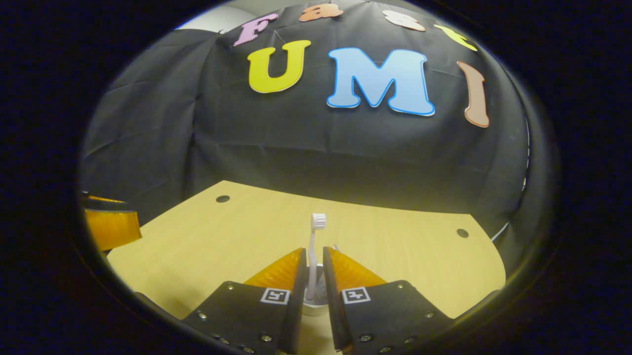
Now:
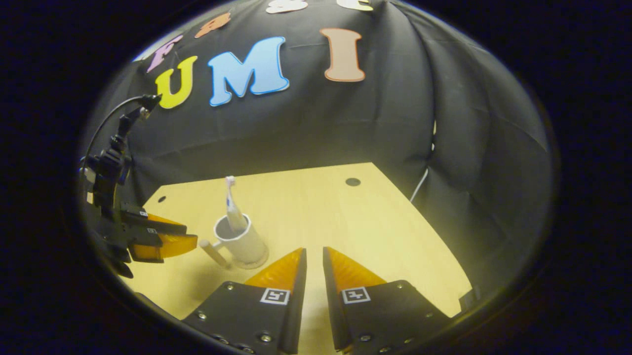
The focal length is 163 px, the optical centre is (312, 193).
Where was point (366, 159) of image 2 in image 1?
[466, 211]
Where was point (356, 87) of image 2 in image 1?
[482, 133]
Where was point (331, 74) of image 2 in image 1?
[469, 114]
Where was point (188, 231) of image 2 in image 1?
hidden
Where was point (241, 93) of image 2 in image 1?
[374, 103]
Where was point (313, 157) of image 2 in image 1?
[430, 199]
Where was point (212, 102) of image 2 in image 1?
[330, 102]
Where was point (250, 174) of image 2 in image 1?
[353, 200]
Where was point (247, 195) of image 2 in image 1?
[362, 230]
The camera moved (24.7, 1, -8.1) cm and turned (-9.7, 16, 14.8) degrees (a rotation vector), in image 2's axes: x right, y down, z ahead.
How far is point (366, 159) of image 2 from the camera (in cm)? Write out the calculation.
Match in image 1: (466, 211)
Lens distortion: too large to triangulate
Depth ≈ 63.0 cm
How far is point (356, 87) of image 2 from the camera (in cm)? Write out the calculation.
Match in image 1: (482, 133)
Lens distortion: too large to triangulate
Depth ≈ 43.4 cm
